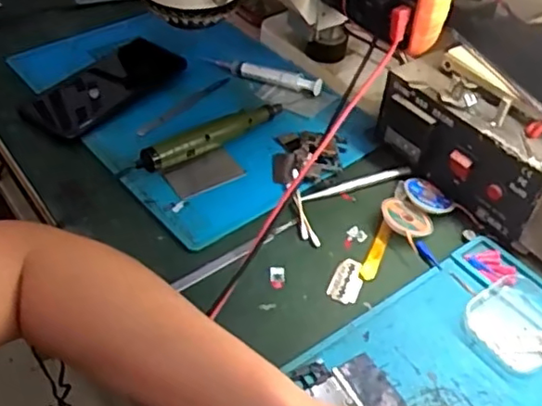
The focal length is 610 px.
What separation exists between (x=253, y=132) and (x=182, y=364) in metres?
0.28

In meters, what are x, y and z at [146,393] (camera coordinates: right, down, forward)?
(-0.074, 0.113, 0.361)

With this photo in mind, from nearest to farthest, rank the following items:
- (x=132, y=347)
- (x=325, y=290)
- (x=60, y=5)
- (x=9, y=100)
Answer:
1. (x=132, y=347)
2. (x=325, y=290)
3. (x=9, y=100)
4. (x=60, y=5)

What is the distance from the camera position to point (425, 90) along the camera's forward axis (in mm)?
515

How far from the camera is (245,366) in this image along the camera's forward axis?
34.4 centimetres

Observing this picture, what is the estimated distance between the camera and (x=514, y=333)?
43.7 cm

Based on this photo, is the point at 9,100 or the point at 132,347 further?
the point at 9,100

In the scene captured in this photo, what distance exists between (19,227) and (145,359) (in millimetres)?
130

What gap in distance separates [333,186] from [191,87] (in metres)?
0.20

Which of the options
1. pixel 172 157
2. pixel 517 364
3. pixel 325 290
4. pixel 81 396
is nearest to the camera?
pixel 517 364

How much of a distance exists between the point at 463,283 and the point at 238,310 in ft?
0.58

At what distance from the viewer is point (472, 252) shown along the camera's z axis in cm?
49.8

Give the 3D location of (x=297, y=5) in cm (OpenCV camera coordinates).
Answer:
(2.5, -18.5, 56.9)

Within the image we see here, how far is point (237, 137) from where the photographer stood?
573 mm

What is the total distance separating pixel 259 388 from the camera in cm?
33.3

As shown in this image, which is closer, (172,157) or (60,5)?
(172,157)

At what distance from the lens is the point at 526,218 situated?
0.49 meters

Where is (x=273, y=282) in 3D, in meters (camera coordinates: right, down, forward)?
(0.002, 0.061, 0.469)

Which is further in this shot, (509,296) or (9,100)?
(9,100)

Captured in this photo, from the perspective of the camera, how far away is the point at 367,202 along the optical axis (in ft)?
1.75

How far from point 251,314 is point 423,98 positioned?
234 millimetres

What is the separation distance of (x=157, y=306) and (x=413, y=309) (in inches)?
7.58

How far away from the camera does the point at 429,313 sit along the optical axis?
45.2 centimetres
